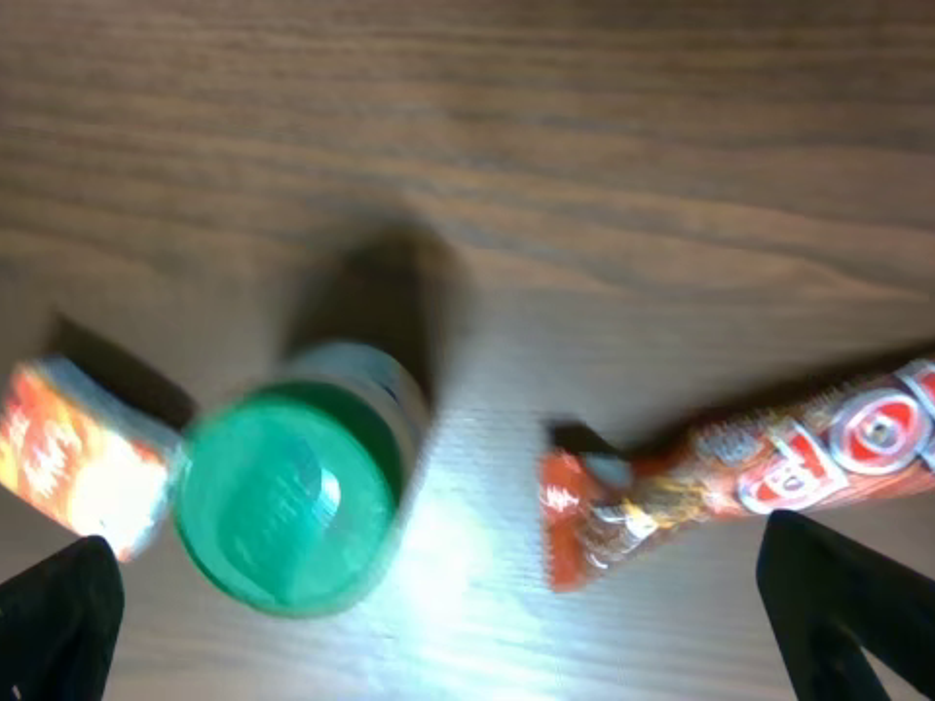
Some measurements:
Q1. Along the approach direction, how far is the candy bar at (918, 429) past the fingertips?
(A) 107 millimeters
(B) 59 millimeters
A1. (A) 107 millimeters

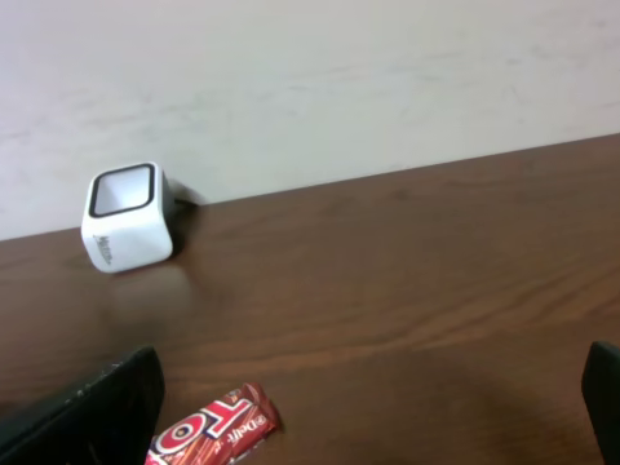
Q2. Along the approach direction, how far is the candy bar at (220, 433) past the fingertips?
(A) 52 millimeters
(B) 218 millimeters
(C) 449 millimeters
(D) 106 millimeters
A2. (D) 106 millimeters

